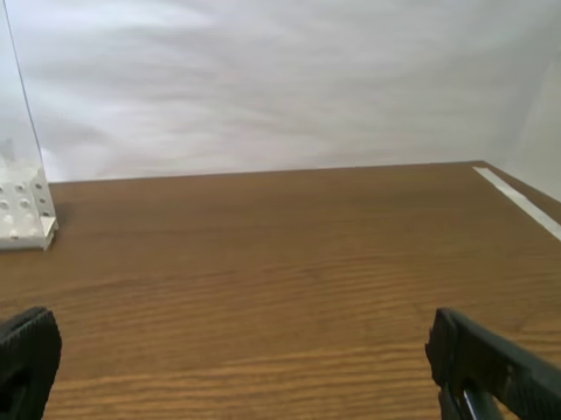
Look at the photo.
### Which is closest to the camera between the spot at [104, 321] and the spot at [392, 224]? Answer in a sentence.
That would be the spot at [104, 321].

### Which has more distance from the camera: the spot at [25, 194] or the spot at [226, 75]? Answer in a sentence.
The spot at [226, 75] is the more distant one.

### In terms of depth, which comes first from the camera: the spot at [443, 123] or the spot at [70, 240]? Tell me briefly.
Looks like the spot at [70, 240].

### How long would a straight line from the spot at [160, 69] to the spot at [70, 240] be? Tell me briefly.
roughly 10.7 inches

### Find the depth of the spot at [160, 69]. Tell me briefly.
Estimated at 21.1 inches.

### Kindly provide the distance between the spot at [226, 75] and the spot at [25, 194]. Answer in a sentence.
The distance is about 12.6 inches.

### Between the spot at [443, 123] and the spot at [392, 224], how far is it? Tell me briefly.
About 11.1 inches.

